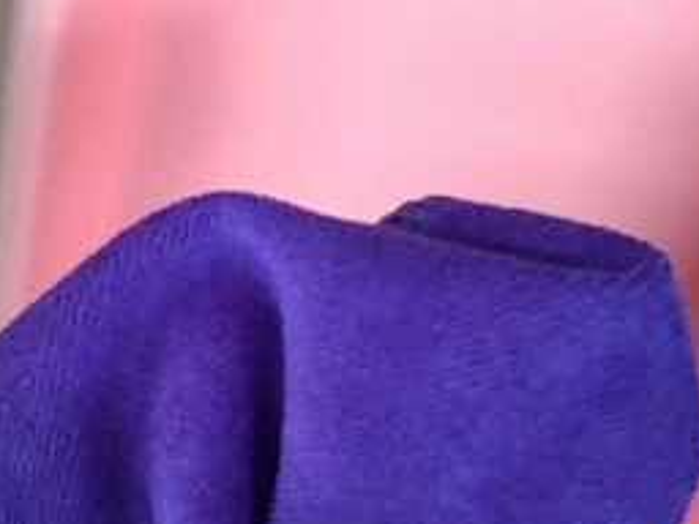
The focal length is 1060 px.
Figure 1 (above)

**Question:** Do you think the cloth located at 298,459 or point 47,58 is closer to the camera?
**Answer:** the cloth located at 298,459

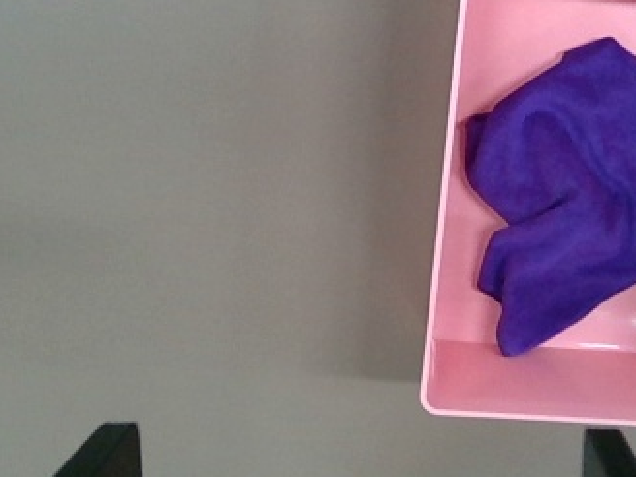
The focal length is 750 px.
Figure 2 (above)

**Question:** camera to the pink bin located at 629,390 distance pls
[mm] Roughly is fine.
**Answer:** 565 mm

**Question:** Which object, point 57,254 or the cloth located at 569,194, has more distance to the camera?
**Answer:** point 57,254

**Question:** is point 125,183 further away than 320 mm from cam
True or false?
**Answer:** true

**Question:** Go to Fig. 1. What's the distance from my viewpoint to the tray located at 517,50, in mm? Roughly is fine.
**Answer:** 336 mm

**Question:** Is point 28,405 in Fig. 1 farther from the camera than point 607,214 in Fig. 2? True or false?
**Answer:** false

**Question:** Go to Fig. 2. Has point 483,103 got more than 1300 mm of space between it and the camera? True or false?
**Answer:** false

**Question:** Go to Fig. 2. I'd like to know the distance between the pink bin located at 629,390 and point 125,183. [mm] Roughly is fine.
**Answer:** 426 mm

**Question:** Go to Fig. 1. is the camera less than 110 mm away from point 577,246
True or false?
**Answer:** false

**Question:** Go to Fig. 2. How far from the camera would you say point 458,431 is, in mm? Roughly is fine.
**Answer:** 660 mm

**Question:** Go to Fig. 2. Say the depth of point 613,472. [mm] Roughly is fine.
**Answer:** 127 mm

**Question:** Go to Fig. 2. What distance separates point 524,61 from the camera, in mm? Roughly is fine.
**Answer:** 552 mm

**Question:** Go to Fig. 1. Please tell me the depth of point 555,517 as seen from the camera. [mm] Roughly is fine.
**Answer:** 151 mm

